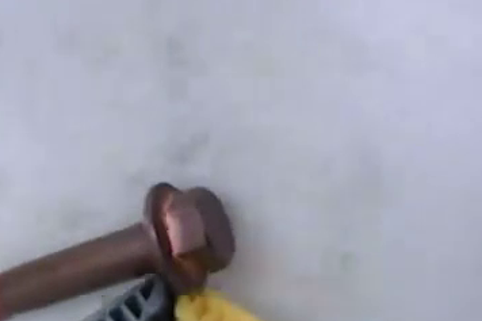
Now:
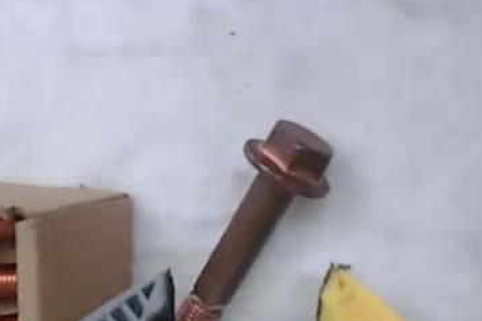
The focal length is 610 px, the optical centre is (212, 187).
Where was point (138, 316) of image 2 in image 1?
on the gripper
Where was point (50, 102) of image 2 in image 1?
out of view
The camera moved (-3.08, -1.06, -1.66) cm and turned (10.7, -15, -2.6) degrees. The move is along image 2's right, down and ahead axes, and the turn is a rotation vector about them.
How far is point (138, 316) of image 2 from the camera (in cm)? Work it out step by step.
Same point in image 1: it moves with the camera, so can't triangulate
Depth ~ 11.7 cm
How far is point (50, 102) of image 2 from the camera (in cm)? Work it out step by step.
Same point in image 1: out of view, so can't triangulate
Depth ~ 16.8 cm
